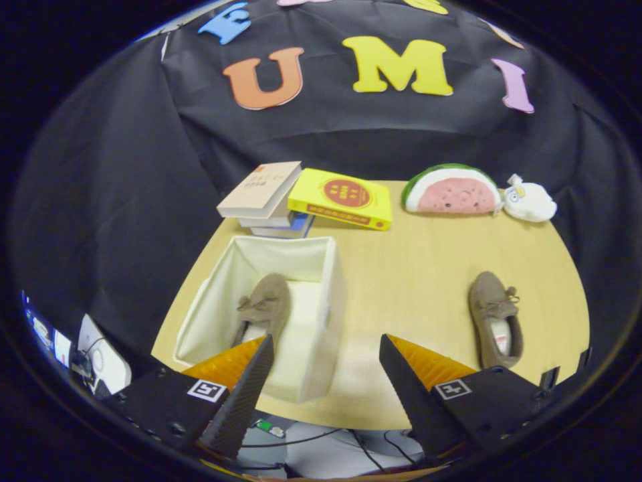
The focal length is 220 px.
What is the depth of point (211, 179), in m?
0.894
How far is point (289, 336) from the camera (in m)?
0.354
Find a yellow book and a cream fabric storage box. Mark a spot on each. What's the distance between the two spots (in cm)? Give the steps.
Yellow book: at (336, 196), depth ≈ 55.2 cm
Cream fabric storage box: at (303, 260), depth ≈ 37.6 cm
Offset in the image plane ≈ 18.6 cm
Depth offset = 55.2 - 37.6 = 17.6 cm
Distance = √(offset in the image plane² + depth offset²) = √(18.6² + 17.6²) = 25.6 cm
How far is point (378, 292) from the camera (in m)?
0.414
